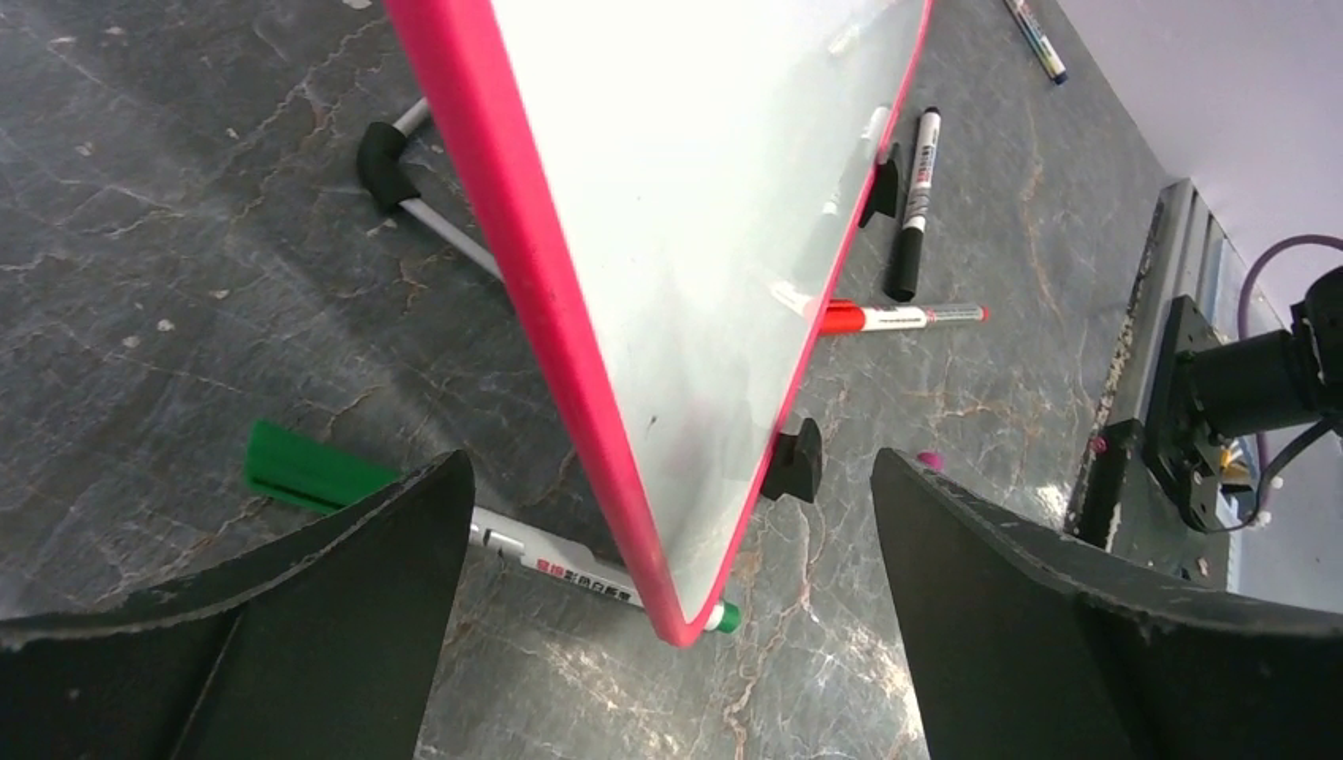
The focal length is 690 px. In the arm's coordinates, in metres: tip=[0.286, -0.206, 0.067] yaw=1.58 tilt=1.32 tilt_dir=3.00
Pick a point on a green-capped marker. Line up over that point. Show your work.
Green-capped marker: at (555, 558)
Spot straight below the gripper: (673, 467)
Error right in the image ≈ -0.006 m
Error up in the image ≈ -0.013 m
Image right, in the arm's axes = (cos(yaw), sin(yaw)) = (cos(1.58), sin(1.58)) = (-0.009, 1.000)
Image up, in the arm's axes = (-sin(yaw), cos(yaw)) = (-1.000, -0.009)
Move = error right * image right + error up * image up = -0.006 * (-0.009, 1.000) + (-0.013) * (-1.000, -0.009) = (0.013, -0.006) m
New position = tip + move = (0.286, -0.206) + (0.013, -0.006) = (0.299, -0.212) m
Distance to move = sqrt(0.013^2 + (-0.006)^2) = 0.014 m
Lined up to begin with (within 0.02 m)? 0.014 < 0.02, so yes
